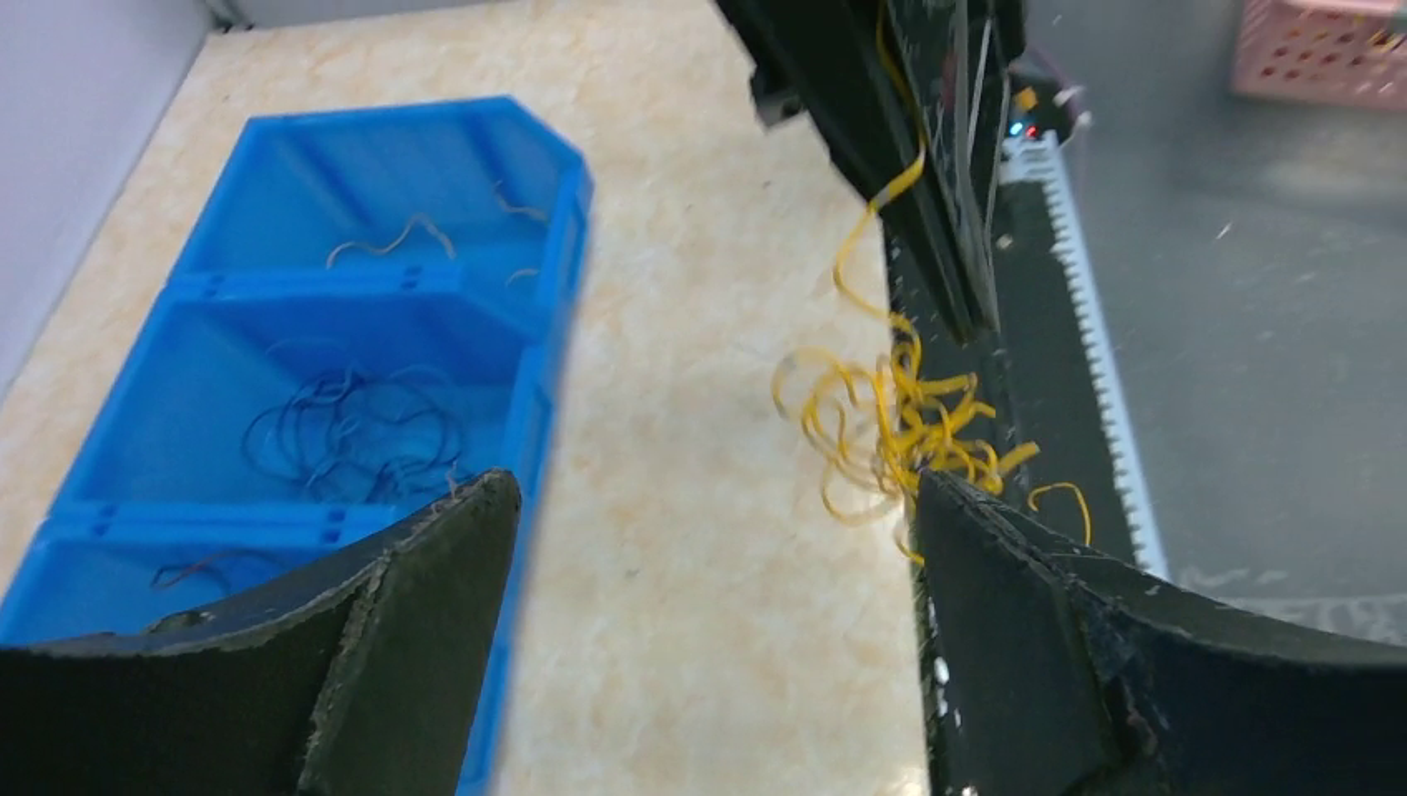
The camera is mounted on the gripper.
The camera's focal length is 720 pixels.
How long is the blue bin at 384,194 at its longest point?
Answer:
253 mm.
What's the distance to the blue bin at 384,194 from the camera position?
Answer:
564 mm.
